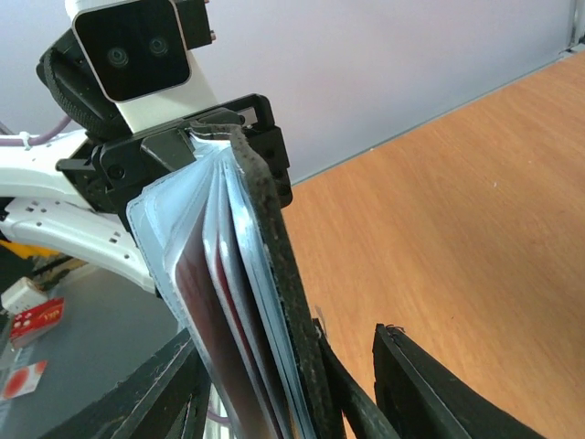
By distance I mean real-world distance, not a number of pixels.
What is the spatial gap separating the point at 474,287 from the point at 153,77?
40.9cm

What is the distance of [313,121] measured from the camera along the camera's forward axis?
706mm

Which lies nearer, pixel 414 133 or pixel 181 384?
pixel 181 384

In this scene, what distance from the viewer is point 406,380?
2.60 inches

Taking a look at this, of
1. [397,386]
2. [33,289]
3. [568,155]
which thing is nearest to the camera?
[397,386]

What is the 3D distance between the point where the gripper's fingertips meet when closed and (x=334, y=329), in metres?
0.387

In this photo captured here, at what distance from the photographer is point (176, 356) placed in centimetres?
7.3

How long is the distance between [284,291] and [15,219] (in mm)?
464

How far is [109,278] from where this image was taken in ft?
2.412

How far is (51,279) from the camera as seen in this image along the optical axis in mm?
825

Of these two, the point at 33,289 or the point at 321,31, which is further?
the point at 33,289

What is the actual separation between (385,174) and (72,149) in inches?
18.38

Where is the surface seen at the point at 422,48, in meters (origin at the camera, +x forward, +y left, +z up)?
(0.649, -0.242, 0.307)

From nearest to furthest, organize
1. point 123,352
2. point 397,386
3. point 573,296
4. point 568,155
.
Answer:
point 397,386, point 573,296, point 568,155, point 123,352

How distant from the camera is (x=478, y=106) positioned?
63.4cm

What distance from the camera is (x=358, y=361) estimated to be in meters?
0.418

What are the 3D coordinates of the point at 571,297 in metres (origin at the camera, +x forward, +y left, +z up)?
(0.373, -0.296, -0.085)

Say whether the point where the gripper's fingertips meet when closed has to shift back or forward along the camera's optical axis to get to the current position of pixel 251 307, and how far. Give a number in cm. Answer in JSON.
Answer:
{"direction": "back", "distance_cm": 2.5}

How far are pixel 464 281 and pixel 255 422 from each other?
41.6 centimetres

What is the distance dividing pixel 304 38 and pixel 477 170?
35.2 cm

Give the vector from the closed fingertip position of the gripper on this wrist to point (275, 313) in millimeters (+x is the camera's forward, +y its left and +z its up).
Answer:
(-26, 3, 15)

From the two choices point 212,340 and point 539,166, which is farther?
point 539,166

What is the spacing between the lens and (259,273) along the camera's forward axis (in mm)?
67

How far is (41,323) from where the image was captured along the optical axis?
0.675m

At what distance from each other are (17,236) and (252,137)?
373 mm

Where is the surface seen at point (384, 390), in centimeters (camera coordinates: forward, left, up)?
(6.6, -1.7, -3.2)

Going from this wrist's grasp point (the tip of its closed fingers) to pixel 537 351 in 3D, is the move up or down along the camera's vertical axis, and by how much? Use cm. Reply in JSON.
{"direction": "down", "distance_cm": 10.0}
